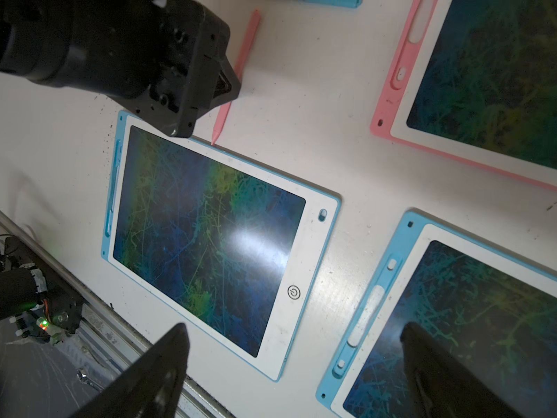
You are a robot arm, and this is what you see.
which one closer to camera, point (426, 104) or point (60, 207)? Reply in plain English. point (426, 104)
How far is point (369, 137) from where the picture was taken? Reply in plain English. The camera is 18.4cm from point (369, 137).
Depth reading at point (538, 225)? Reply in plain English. Depth: 14.8cm.
